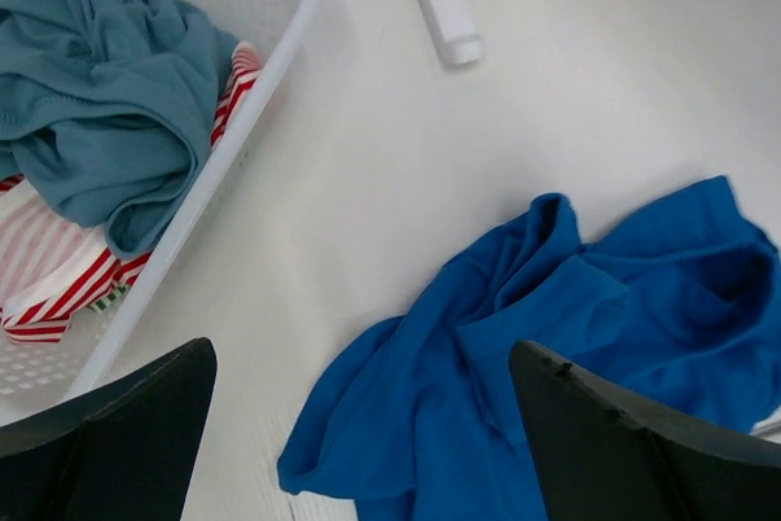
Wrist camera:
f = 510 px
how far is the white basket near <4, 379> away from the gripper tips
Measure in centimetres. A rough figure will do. approx 27 cm
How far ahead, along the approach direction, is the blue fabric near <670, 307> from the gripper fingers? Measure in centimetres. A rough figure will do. Roughly 14 cm.
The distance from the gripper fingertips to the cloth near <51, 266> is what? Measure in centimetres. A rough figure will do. It measures 27 cm.
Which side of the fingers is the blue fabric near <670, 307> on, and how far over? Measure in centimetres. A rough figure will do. Best guess: 21 cm to the right.
